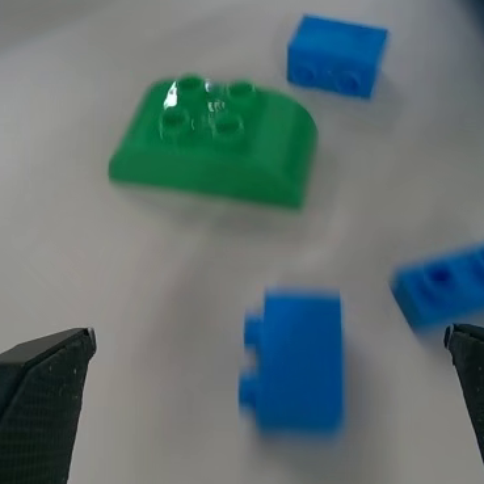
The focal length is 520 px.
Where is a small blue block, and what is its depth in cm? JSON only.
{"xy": [336, 55], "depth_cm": 16.8}
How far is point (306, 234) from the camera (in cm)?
15.1
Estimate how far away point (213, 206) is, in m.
0.158
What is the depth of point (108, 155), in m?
0.171
